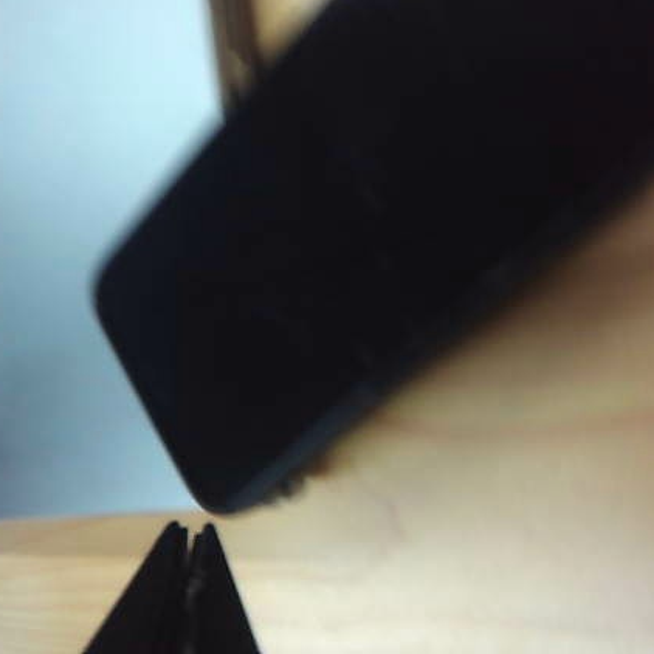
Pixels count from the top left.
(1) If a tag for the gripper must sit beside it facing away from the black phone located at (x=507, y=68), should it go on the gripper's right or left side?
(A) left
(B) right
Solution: (A) left
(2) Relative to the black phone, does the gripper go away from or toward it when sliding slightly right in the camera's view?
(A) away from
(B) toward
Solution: (B) toward
